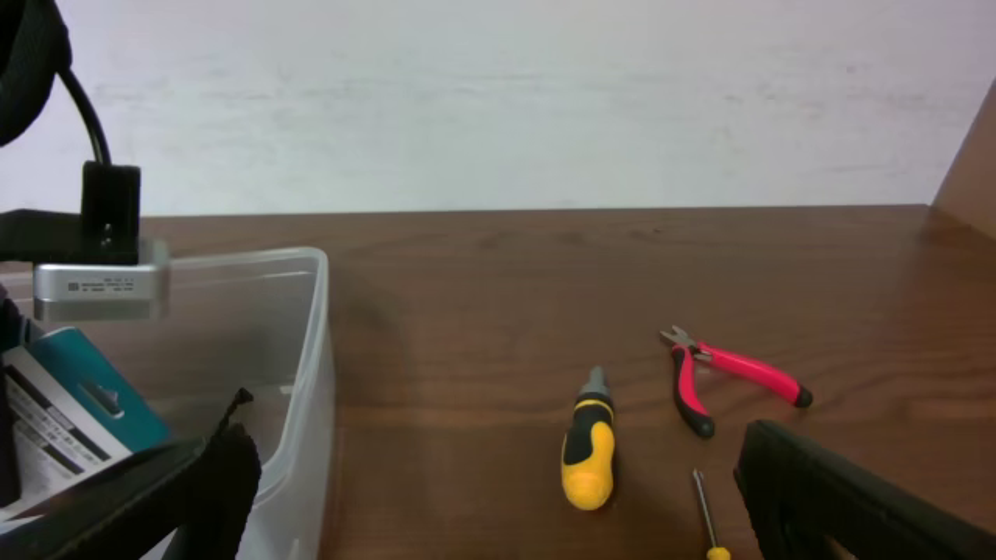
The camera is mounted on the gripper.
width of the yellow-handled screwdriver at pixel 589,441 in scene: 1.0 inches.
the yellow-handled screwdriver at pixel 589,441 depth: 10.8 inches.
